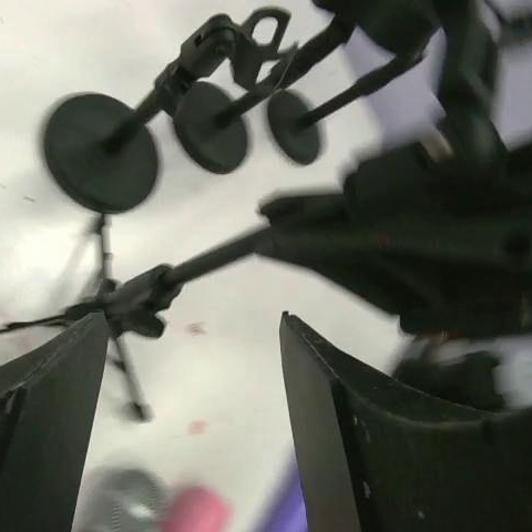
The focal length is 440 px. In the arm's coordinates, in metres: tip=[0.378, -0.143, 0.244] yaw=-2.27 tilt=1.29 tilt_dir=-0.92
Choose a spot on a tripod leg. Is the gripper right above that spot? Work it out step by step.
Tripod leg: at (141, 410)
Spot straight below the gripper: (20, 378)
Error right in the picture: about 0.103 m
Error up in the picture: about -0.021 m
Picture right, in the arm's axes = (cos(yaw), sin(yaw)) = (cos(-2.27), sin(-2.27)) = (-0.644, -0.765)
Picture up, in the arm's axes = (-sin(yaw), cos(yaw)) = (0.765, -0.644)
Move = error right * picture right + error up * picture up = 0.103 * (-0.644, -0.765) + (-0.021) * (0.765, -0.644) = (-0.082, -0.065) m
New position = tip + move = (0.378, -0.143) + (-0.082, -0.065) = (0.296, -0.208) m
Distance to move = sqrt((-0.082)^2 + (-0.065)^2) = 0.105 m
Lined up (within 0.02 m)? 0.105 >= 0.02, so no
